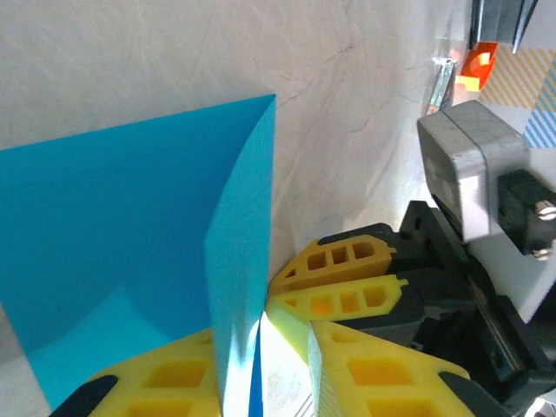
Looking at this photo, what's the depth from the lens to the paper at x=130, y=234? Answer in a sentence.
The distance from the camera to the paper at x=130, y=234 is 9 cm.
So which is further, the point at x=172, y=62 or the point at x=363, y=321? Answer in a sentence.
Of the pair the point at x=172, y=62 and the point at x=363, y=321, the one farther out is the point at x=363, y=321.
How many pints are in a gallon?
Eight
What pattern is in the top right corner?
Diagonal stripes
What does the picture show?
Yellow gripper fingers are at a folded blue sheet on a pale, marbled surface, with a black and grey mechanism to the right.
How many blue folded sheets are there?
One
